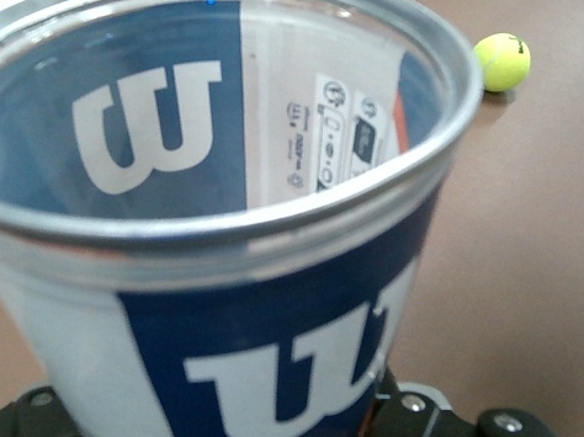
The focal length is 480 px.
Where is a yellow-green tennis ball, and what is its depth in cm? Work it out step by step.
Pixel: (503, 53)
Opposite edges: (497, 33), (512, 88)
Apparent size = √((512 - 497)² + (88 - 33)²) = 57 px
Physical size ≈ 6.6 cm
Depth = focal length · physical size / apparent size = 480 · 6.6 / 57 = 55.6 cm
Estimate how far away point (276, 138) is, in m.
0.139
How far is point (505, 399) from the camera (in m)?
0.315
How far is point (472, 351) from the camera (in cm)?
33.8
